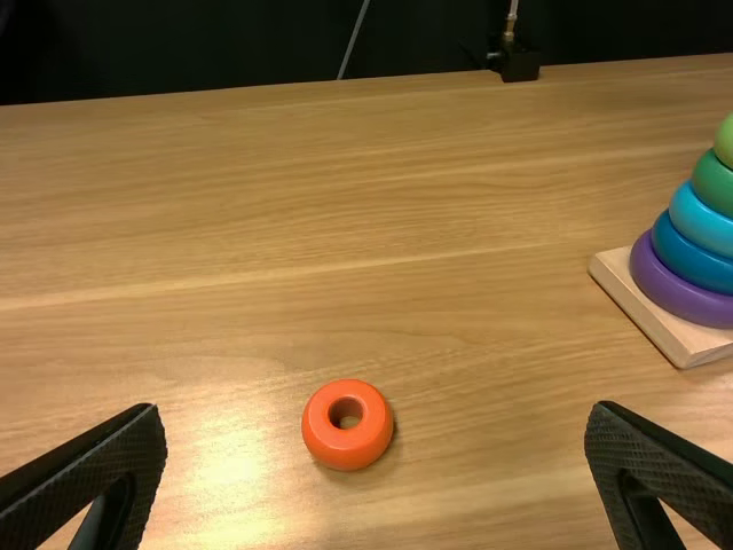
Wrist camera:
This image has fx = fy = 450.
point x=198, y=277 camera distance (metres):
0.309
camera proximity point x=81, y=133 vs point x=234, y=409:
point x=234, y=409
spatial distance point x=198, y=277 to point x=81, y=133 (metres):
0.296
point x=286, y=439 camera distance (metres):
0.222
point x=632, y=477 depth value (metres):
0.068
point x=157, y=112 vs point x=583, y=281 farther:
point x=157, y=112
